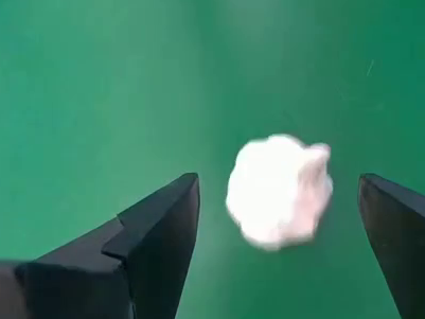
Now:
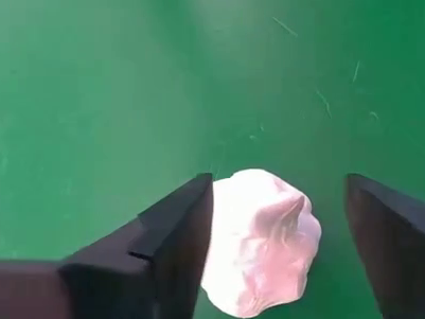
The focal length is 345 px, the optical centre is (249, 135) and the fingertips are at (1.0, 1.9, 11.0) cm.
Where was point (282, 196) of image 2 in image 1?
[306, 153]
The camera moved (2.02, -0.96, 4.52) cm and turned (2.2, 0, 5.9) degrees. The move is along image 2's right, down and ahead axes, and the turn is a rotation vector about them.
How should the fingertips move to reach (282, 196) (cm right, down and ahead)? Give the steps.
In image 1: (306, 153)
Lens distortion: small
Corrected for the turn = (306, 153) rotated by (-2.2, 0, -5.9) degrees = (308, 160)
Shift in y = 160 − 196 = -36 px
Pixels from centre = 160 − 135 = 25 px
Depth = (focal length × move down − pixels from centre × move ahead) ÷ shift = (345 × (-0.96) − 25 × 4.52) ÷ (-36) = (-331.2 − 113) ÷ (-36) = -444.2 ÷ (-36) = 12.3 cm
Right of the camera = (x − centre x) × depth ÷ focal length = (282 − 249) × 12.3 ÷ 345 = 1.2 cm
Down from the camera = (y − centre y) × depth ÷ focal length = (196 − 135) × 12.3 ÷ 345 = 2.2 cm
Offset = (right, down, depth) − fingertips = (1.2, 2.2, 12.3) − (1.0, 1.9, 11.0) = (0.2, 0.3, 1.3) cm
Is that point where the fingertips would close? maybe
